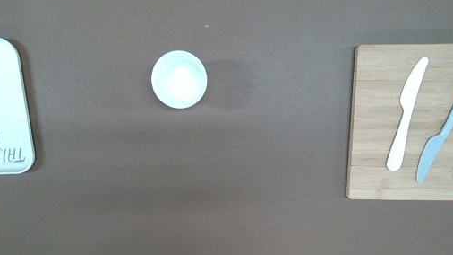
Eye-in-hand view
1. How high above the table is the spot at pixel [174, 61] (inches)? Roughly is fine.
3 inches
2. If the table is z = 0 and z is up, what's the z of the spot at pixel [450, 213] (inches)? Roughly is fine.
0 inches
